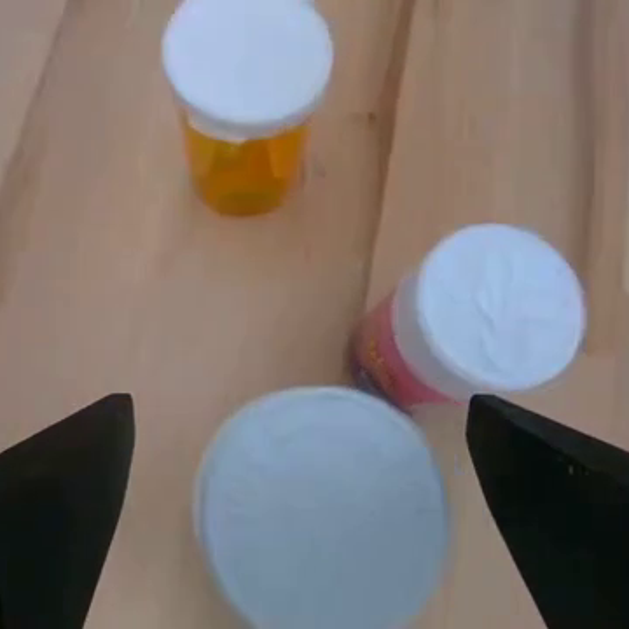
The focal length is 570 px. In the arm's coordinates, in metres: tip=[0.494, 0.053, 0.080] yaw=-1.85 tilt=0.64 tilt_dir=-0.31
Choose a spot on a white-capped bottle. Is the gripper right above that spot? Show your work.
White-capped bottle: pixel (320, 504)
Where the gripper would land: (310, 415)
Gap right in the picture ≈ -0.001 m
Gap up in the picture ≈ -0.016 m
Picture right, in the arm's axes = (cos(yaw), sin(yaw)) = (cos(-1.85), sin(-1.85)) = (-0.276, -0.961)
Picture up, in the arm's axes = (-sin(yaw), cos(yaw)) = (0.961, -0.276)
Move = gap right × picture right + gap up × picture up = -0.001 × (-0.276, -0.961) + (-0.016) × (0.961, -0.276) = (-0.015, 0.005) m
Goal = tip + move = (0.494, 0.053) + (-0.015, 0.005) = (0.479, 0.058) m
Length of the move = √((-0.015)² + 0.005²) = 0.016 m
Lined up (within 0.02 m)? 0.016 < 0.02, so yes
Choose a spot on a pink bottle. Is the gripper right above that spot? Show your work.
Pink bottle: pixel (467, 329)
Where the gripper would land: (310, 415)
Gap right in the picture ≈ 0.034 m
Gap up in the picture ≈ 0.019 m
Picture right, in the arm's axes = (cos(yaw), sin(yaw)) = (cos(-1.85), sin(-1.85)) = (-0.276, -0.961)
Picture up, in the arm's axes = (-sin(yaw), cos(yaw)) = (0.961, -0.276)
Move = gap right × picture right + gap up × picture up = 0.034 × (-0.276, -0.961) + 0.019 × (0.961, -0.276) = (0.009, -0.038) m
Goal = tip + move = (0.494, 0.053) + (0.009, -0.038) = (0.503, 0.015) m
Length of the move = √(0.009² + (-0.038)²) = 0.039 m
Lined up (within 0.02 m)? 0.039 ≥ 0.02, so no
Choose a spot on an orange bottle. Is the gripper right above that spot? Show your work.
Orange bottle: pixel (245, 105)
Where the gripper would land: (310, 415)
Gap right in the picture ≈ -0.014 m
Gap up in the picture ≈ 0.080 m
Picture right, in the arm's axes = (cos(yaw), sin(yaw)) = (cos(-1.85), sin(-1.85)) = (-0.276, -0.961)
Picture up, in the arm's axes = (-sin(yaw), cos(yaw)) = (0.961, -0.276)
Move = gap right × picture right + gap up × picture up = -0.014 × (-0.276, -0.961) + 0.080 × (0.961, -0.276) = (0.081, -0.009) m
Goal = tip + move = (0.494, 0.053) + (0.081, -0.009) = (0.575, 0.044) m
Length of the move = √(0.081² + (-0.009)²) = 0.081 m
Lined up (within 0.02 m)? 0.081 ≥ 0.02, so no
